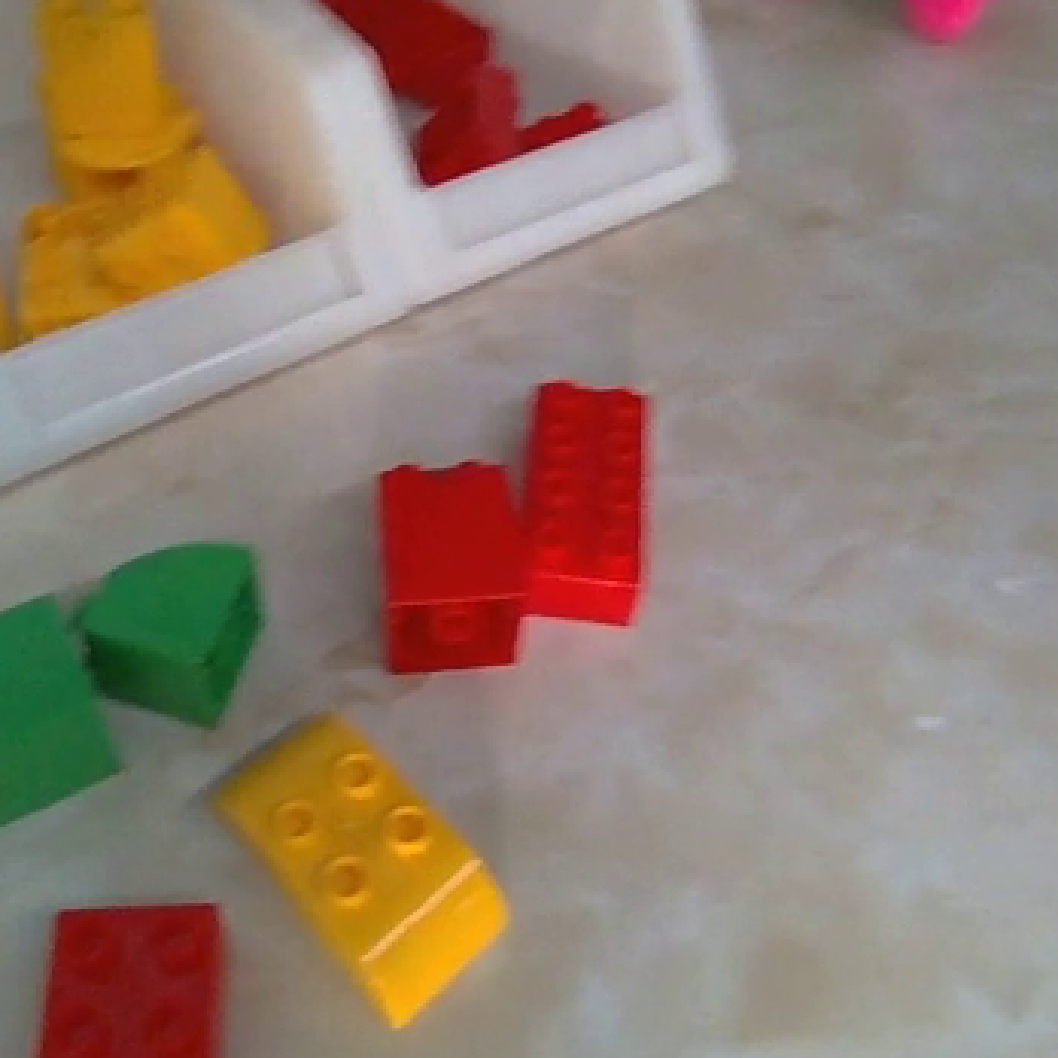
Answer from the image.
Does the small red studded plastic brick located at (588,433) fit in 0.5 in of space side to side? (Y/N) N
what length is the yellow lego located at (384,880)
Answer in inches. 2.4 in
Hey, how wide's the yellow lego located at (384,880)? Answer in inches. 1.2 in
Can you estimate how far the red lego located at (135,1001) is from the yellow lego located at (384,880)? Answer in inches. 2.0 in
